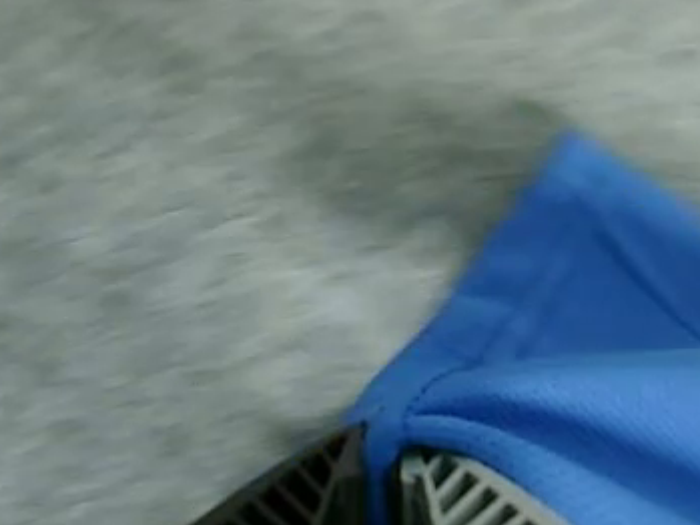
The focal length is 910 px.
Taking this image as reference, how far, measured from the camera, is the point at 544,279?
0.741 feet

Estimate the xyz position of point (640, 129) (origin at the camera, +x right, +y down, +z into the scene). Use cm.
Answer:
(7.6, -3.5, 23.8)

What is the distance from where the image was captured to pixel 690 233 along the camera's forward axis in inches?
9.10

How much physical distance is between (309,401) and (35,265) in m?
0.078

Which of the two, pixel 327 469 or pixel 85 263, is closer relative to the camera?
pixel 327 469

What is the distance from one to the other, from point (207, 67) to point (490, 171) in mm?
79

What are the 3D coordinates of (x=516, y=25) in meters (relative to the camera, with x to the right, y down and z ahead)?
(0.044, -0.063, 0.244)

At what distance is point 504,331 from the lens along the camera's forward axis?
0.222m

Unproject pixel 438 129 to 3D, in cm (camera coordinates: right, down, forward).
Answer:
(2.4, -3.5, 24.3)

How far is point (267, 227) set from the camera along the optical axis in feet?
0.799

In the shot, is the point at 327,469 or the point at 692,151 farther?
the point at 692,151

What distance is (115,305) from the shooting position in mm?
239

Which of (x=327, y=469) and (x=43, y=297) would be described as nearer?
(x=327, y=469)

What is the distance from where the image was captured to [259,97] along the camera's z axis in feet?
0.802

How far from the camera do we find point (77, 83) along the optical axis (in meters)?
0.244

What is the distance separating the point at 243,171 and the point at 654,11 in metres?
0.117

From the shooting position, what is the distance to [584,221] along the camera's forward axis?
0.756 ft

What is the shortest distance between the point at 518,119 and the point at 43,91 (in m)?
0.124

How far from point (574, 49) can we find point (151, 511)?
0.163 meters

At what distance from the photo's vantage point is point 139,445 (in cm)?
23.5

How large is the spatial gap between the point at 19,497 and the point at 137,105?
105 millimetres
